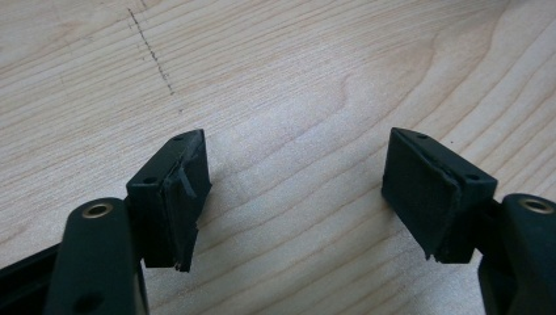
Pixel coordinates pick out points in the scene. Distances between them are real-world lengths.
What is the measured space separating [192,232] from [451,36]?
0.492ft

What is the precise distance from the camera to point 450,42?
13.8cm

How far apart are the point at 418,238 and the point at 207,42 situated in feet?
0.401

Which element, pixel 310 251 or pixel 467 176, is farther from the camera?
pixel 310 251

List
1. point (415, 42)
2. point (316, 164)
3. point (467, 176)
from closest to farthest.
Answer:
point (467, 176), point (316, 164), point (415, 42)

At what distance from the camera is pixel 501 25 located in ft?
0.471

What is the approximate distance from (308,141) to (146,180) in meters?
0.066

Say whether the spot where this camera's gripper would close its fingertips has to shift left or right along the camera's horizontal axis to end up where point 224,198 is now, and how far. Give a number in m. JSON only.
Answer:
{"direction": "left", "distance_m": 0.024}

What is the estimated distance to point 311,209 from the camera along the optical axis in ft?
0.337

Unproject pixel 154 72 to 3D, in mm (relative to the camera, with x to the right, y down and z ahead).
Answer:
(-57, -39, 129)

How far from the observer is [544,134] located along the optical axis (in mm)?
117

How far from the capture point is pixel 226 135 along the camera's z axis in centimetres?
11.5

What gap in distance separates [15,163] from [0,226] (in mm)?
25

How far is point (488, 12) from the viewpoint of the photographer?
0.147 metres

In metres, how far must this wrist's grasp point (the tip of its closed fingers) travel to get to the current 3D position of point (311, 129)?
0.015

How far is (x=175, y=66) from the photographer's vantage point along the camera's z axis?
5.17 inches

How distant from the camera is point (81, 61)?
13.2 cm

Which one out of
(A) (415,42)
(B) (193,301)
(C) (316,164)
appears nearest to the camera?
(B) (193,301)

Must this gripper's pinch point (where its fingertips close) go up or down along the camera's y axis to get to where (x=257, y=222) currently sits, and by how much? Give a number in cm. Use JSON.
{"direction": "down", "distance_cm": 2.7}

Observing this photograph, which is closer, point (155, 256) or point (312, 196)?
point (155, 256)

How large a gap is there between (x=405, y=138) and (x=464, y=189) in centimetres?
2.5

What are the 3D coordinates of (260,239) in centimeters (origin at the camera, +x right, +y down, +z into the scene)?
(-0.6, 2.8, 9.8)

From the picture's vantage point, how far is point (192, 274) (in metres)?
0.093

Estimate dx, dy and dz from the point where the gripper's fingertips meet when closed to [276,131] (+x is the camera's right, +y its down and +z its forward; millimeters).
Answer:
(-6, -6, 9)

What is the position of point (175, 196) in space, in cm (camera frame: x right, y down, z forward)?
(-2.5, 0.9, 6.9)

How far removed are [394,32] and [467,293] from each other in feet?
0.386

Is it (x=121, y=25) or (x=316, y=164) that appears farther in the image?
(x=121, y=25)
